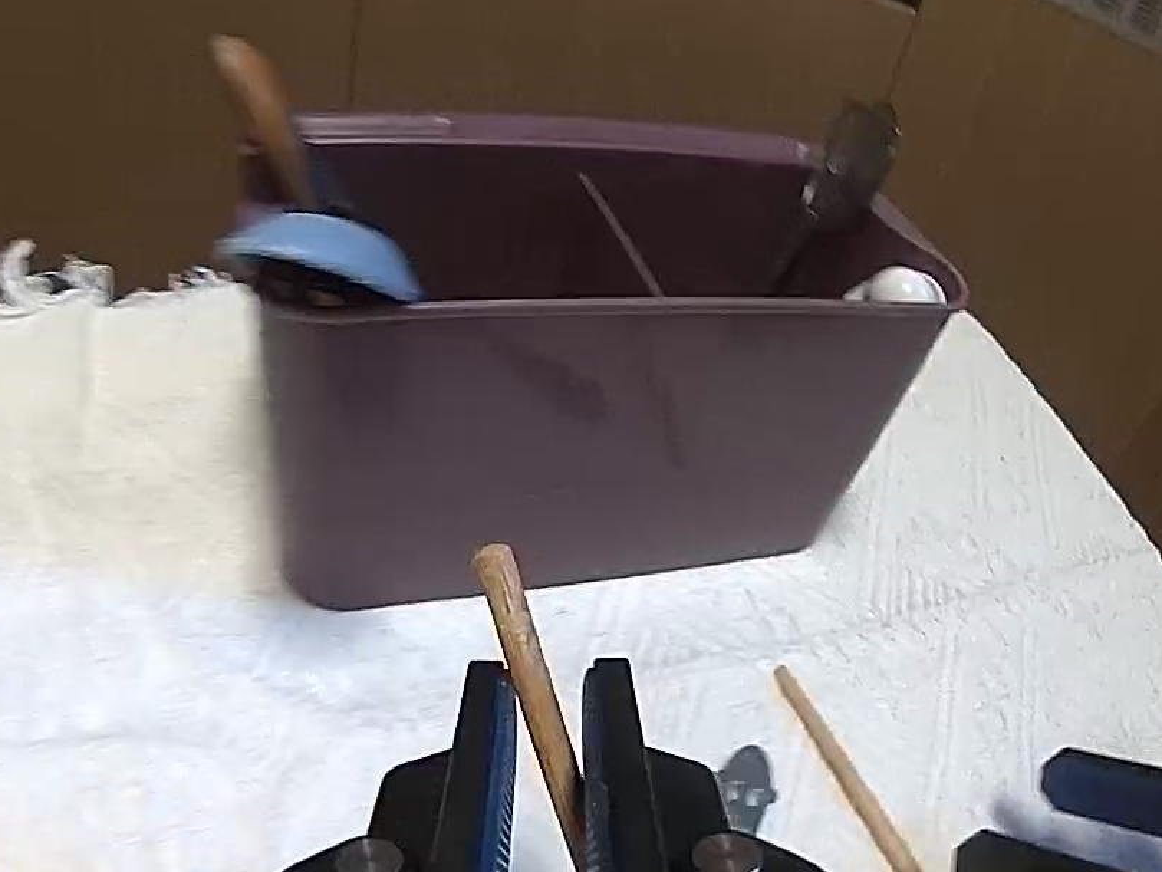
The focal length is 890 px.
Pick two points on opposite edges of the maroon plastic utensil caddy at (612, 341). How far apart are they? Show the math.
True size ~ 14.7 cm
Edges: (612, 124), (612, 575)
Apparent size = 575 - 124 = 451 px
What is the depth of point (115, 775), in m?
0.21
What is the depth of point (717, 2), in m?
0.64
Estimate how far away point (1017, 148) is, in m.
0.67
